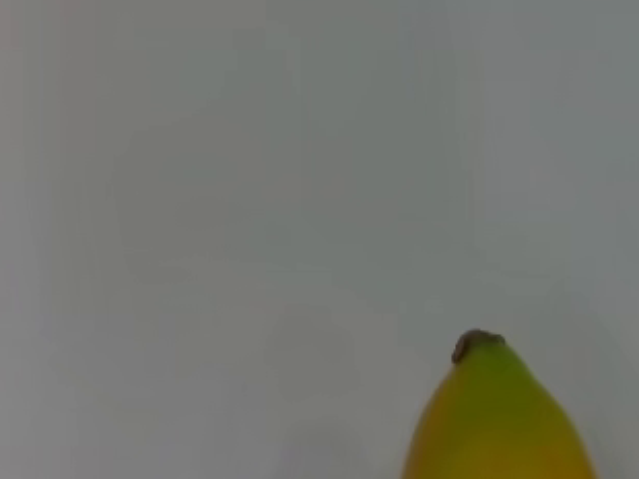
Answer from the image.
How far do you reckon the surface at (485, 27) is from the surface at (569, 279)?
6.6 cm
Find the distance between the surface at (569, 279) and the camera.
26.0 cm
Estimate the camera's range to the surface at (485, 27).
29.2 cm
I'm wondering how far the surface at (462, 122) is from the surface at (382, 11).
3.5 cm
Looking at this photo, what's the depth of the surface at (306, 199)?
26.9 cm
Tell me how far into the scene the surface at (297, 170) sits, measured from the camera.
27.2 cm
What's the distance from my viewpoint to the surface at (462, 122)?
27.9 cm
